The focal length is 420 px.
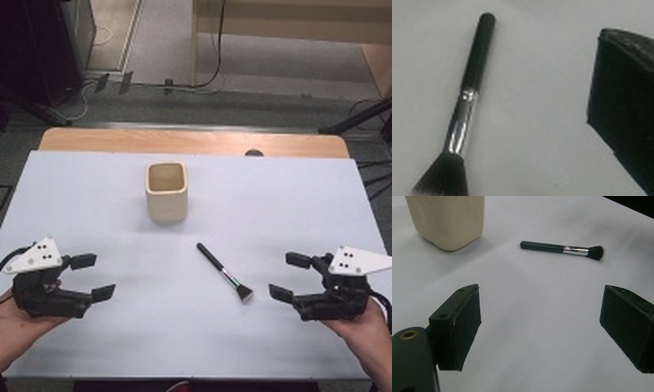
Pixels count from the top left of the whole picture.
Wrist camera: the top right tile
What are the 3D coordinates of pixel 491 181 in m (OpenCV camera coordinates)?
(-0.016, 0.040, 0.210)

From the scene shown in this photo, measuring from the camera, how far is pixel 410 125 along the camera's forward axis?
23.3 cm

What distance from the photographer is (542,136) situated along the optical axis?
22.9 centimetres

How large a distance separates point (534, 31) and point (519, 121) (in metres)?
0.076

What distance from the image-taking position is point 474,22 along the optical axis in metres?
0.294

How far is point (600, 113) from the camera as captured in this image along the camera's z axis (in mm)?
109

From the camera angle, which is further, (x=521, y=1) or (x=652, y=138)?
(x=521, y=1)

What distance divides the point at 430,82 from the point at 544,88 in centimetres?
6.8

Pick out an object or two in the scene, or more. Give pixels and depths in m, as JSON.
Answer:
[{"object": "brush", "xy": [458, 119], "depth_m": 0.228}]

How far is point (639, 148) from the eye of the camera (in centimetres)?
9.7

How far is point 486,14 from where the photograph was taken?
28.7cm

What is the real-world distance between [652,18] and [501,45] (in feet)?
0.318

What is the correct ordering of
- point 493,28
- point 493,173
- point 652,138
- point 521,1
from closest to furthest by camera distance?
point 652,138
point 493,173
point 493,28
point 521,1

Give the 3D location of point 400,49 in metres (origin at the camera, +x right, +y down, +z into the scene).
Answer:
(-0.082, -0.033, 0.277)

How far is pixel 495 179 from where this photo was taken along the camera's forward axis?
0.692 ft

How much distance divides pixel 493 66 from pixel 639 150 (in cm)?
17.5

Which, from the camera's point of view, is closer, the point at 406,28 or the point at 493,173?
the point at 493,173

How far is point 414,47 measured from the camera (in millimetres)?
278
